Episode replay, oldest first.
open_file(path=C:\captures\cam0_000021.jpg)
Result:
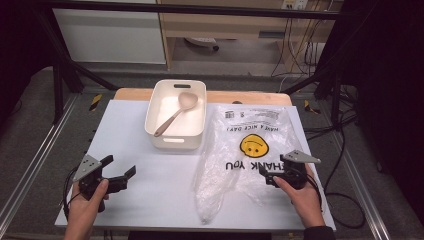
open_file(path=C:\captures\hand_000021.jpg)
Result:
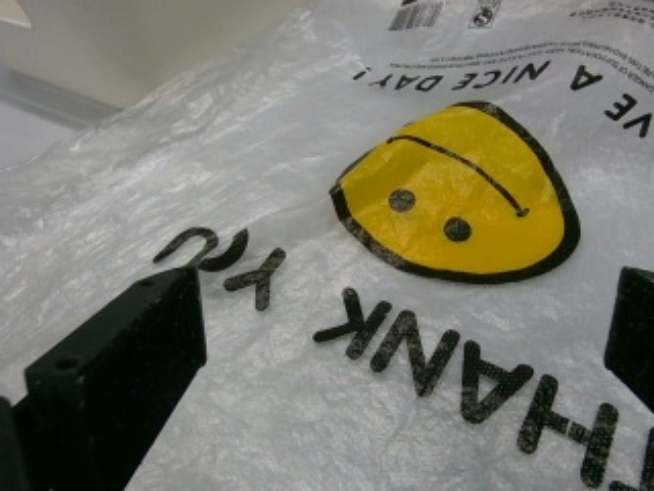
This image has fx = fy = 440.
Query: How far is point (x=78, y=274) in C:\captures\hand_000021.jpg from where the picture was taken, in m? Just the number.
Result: 0.208
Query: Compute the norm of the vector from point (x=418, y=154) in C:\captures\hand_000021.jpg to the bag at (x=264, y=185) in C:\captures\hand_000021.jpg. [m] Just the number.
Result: 0.079
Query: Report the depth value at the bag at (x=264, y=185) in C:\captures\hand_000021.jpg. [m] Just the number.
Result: 0.230
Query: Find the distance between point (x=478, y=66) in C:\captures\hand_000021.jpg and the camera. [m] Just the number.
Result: 0.250
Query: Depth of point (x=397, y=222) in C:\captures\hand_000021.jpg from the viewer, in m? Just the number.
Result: 0.198
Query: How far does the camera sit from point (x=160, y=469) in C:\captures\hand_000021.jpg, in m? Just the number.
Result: 0.146
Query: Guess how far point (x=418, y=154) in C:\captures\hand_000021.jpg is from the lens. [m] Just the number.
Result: 0.208
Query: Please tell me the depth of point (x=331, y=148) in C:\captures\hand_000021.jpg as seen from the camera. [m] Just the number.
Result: 0.242
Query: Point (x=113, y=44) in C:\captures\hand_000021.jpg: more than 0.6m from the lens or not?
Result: No
